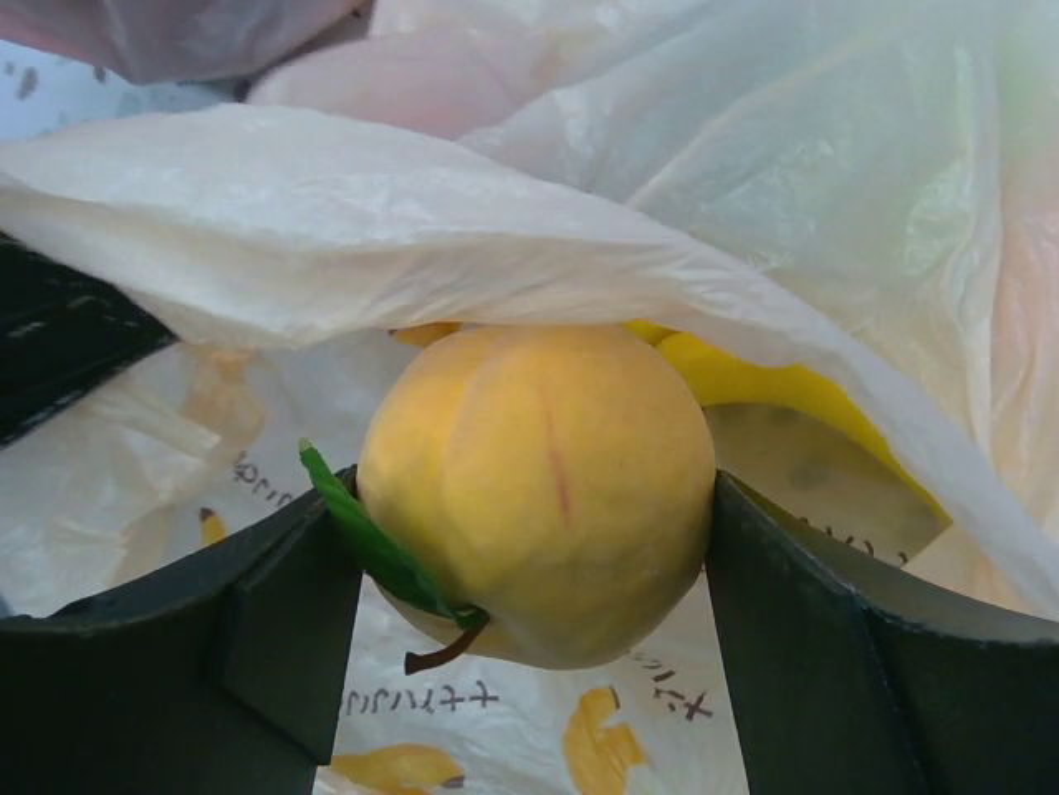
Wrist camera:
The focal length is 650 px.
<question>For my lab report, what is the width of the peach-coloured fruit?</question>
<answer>6 cm.</answer>
